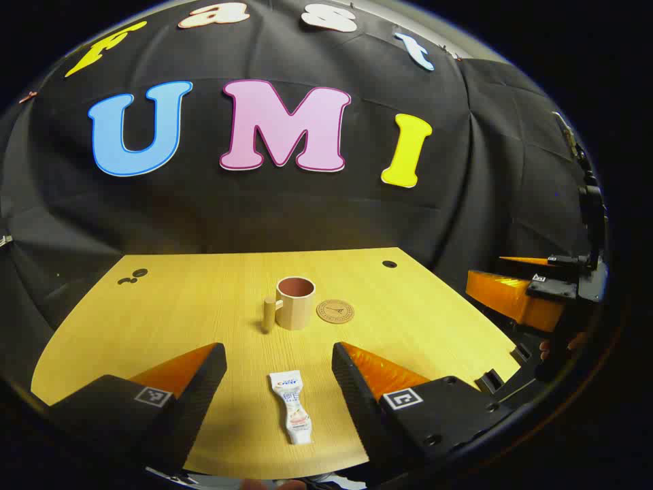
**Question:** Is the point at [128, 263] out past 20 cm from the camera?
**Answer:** yes

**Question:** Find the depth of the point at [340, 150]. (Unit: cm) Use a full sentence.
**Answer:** The distance between the lens and the point at [340, 150] is 58.9 cm.

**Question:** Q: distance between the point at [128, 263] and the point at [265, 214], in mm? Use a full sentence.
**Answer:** Between the point at [128, 263] and the point at [265, 214], the distance is 518 mm.

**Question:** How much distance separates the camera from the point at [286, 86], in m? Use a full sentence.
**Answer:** The point at [286, 86] lies at roughly 0.425 m from the camera.

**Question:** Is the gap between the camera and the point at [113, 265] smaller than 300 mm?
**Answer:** no

